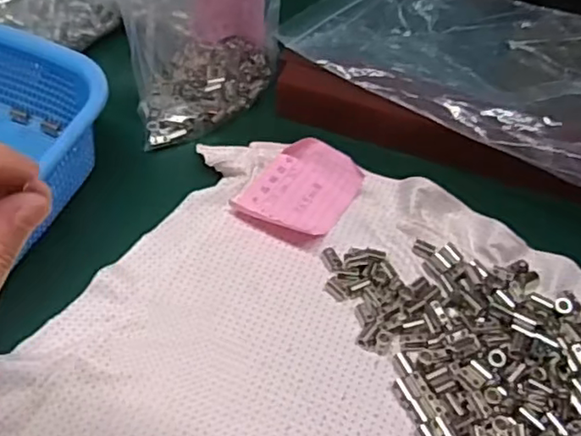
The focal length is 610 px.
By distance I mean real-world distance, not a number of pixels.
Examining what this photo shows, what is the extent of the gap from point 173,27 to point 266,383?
33.4 centimetres

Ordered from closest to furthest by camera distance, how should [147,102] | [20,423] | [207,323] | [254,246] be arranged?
1. [20,423]
2. [207,323]
3. [254,246]
4. [147,102]

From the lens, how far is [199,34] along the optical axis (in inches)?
20.73

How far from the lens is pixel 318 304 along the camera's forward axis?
1.295 ft

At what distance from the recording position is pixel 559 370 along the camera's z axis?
1.194 ft

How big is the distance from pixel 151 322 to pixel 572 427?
0.251m

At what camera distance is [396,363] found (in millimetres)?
367

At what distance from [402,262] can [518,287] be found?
0.076 meters

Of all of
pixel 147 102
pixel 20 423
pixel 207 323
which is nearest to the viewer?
pixel 20 423

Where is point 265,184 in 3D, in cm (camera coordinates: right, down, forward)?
(-1.8, -2.4, 44.2)

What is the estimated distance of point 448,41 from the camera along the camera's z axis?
529 mm

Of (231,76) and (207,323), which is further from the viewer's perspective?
(231,76)

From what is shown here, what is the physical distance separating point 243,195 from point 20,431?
0.669ft

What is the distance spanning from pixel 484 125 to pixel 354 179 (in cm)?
10.0

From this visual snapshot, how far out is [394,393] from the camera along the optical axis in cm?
35.8

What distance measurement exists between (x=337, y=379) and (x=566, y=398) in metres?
0.128

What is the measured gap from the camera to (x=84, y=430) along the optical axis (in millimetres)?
334

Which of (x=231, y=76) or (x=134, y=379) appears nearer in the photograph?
(x=134, y=379)

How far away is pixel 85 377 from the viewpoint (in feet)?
1.147

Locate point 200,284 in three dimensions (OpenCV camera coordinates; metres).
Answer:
(-0.059, 0.044, 0.398)

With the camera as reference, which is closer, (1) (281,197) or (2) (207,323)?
(2) (207,323)

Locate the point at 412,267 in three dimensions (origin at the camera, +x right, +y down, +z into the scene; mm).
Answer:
(83, 33, 414)

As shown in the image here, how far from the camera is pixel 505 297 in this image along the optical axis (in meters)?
0.388
